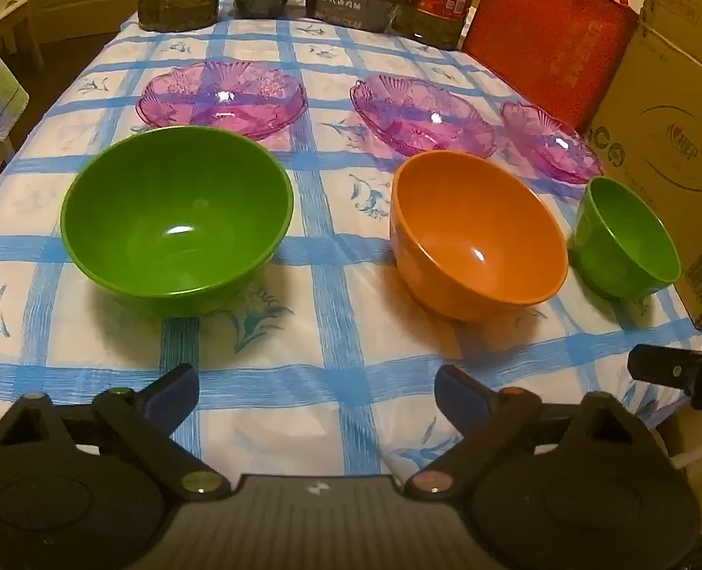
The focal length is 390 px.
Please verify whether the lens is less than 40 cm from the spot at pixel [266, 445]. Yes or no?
Yes
